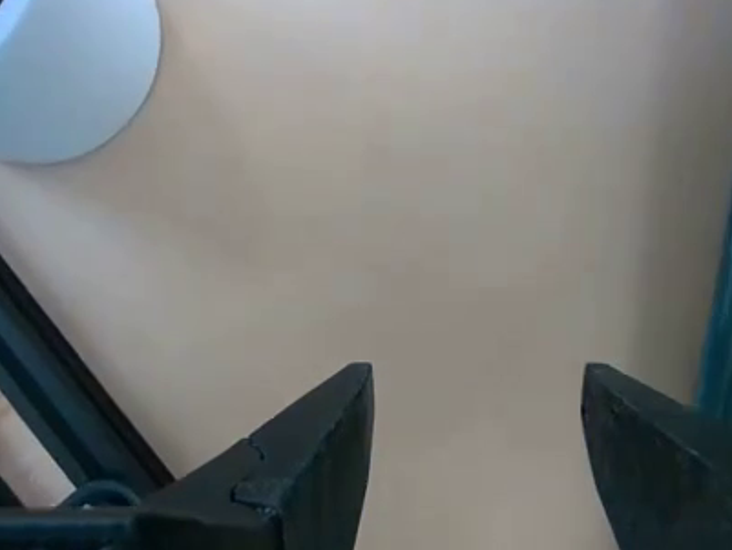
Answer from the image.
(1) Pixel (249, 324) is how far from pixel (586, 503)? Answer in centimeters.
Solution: Best guess: 15.0 cm.
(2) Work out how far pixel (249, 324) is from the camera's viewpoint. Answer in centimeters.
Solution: The depth is 23.5 cm.
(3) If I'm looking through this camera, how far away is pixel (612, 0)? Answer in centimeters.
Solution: Maybe 22.2 cm.
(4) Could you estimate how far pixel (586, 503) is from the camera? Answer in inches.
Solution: 8.8 in, roughly.
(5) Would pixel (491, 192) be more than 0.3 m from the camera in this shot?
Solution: no
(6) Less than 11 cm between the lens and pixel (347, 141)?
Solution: no
